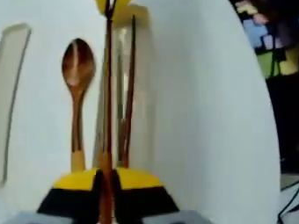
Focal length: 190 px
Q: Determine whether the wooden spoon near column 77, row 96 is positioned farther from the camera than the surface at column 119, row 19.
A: No.
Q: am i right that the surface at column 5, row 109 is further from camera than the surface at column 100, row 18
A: No.
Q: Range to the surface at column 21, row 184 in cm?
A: 16.2 cm.
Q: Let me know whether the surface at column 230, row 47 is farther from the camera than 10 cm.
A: Yes.
